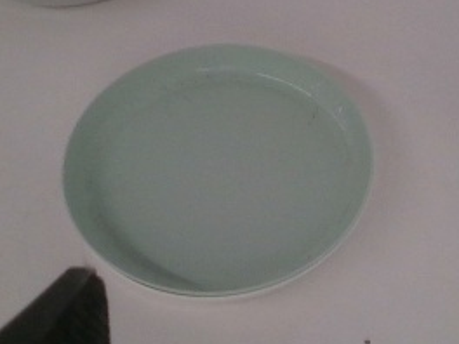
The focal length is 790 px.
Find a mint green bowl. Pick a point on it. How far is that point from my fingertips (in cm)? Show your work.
Where the fingertips would meet: pixel (294, 318), depth ≈ 11.9 cm
Mint green bowl: pixel (218, 155), depth ≈ 50.7 cm
Forward = object depth − fingertip depth = 50.7 − 11.9 = 38.8 cm
Right of the fingertips ≈ -2.8 cm
Down from the fingertips ≈ -0.2 cm
Total distance = √(forward² + right² + down²) = √(38.8² + (-2.8)² + (-0.2)²) = 38.9 cm
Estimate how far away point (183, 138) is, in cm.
51.7
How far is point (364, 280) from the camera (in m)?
0.454
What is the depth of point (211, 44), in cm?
53.8
